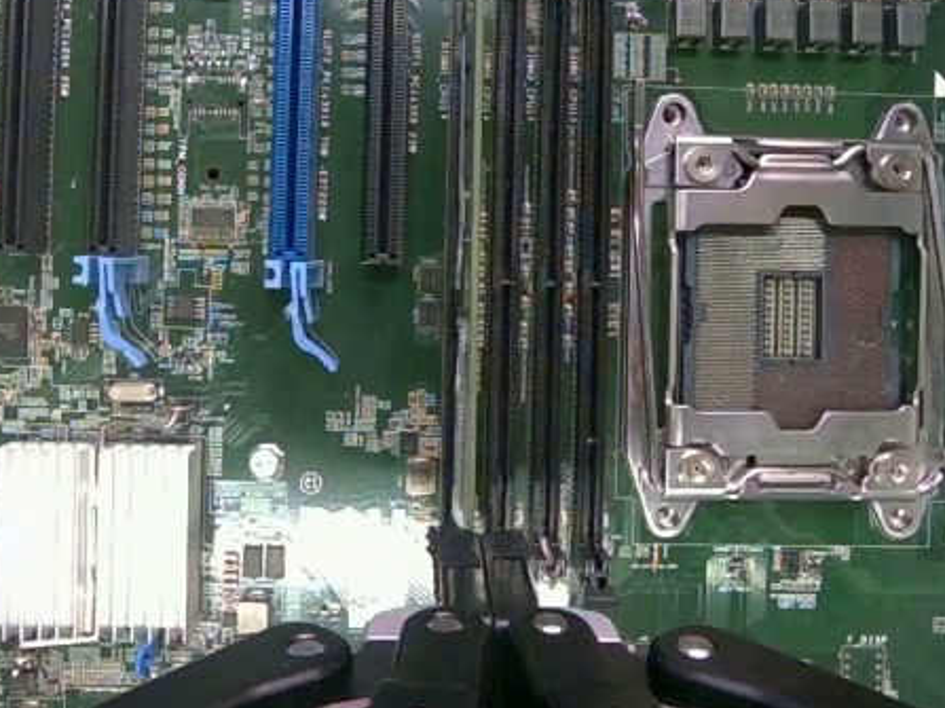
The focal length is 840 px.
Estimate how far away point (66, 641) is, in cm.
19.0
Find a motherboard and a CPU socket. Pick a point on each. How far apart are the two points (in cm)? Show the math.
Motherboard: at (326, 148), depth ≈ 19.5 cm
CPU socket: at (791, 328), depth ≈ 19.6 cm
Difference across the image ≈ 11.7 cm
Depth difference = 19.6 - 19.5 = 0.1 cm
Total distance = √(difference across the image² + depth difference²) = √(11.7² + 0.1²) = 11.7 cm
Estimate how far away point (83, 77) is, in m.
0.193
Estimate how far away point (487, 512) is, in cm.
19.3
